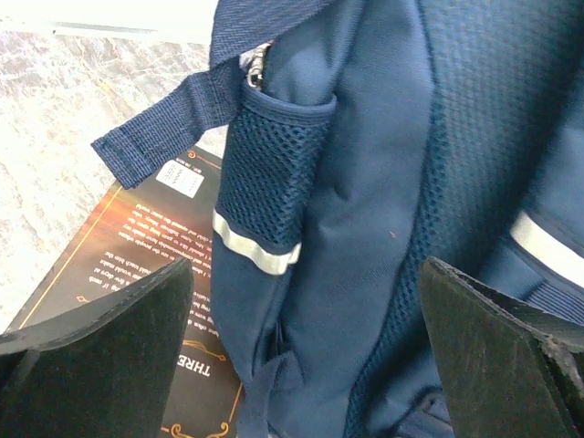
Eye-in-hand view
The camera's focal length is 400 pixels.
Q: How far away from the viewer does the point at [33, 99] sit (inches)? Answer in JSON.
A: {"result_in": 11.5}
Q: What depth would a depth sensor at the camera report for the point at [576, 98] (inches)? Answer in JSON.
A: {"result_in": 5.1}
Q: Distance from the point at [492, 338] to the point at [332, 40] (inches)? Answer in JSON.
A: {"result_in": 4.8}
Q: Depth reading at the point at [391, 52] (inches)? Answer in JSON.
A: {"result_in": 5.9}
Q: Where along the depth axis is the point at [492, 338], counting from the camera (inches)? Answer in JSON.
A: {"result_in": 3.4}
